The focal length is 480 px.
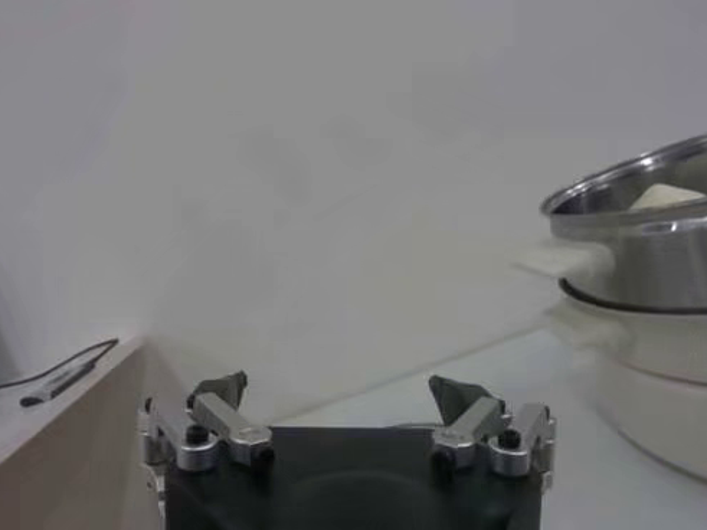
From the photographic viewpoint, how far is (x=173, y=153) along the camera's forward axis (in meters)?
0.662

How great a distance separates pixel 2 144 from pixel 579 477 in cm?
81.5

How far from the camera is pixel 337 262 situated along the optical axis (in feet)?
2.318

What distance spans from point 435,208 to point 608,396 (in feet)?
1.152

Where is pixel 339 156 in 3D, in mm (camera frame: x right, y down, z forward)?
(-22, -156, 683)

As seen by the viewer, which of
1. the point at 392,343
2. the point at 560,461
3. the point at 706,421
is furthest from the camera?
the point at 392,343

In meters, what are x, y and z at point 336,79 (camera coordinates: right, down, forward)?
(-0.025, -0.260, 0.667)

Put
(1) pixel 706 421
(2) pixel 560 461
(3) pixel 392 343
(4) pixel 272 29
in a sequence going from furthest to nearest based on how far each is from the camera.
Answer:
(3) pixel 392 343, (4) pixel 272 29, (2) pixel 560 461, (1) pixel 706 421

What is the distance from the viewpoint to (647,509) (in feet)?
1.224

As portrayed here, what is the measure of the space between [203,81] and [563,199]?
0.490 metres

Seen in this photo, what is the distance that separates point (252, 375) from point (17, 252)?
1.289 feet

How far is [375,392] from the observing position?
0.710m

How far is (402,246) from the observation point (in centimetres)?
71.2

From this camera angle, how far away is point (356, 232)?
0.702m

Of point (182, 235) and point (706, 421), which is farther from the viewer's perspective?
point (182, 235)

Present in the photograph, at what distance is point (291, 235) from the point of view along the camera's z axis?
2.279 ft

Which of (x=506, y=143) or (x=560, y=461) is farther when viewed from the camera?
(x=506, y=143)

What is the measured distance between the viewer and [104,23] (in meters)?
0.626

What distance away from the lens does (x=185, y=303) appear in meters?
0.696

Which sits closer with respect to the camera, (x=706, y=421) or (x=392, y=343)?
(x=706, y=421)

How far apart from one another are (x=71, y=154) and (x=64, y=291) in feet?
0.661

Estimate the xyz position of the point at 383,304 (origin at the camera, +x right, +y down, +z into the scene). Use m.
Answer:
(0.044, 0.060, 0.723)

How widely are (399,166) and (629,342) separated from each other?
40.7 cm
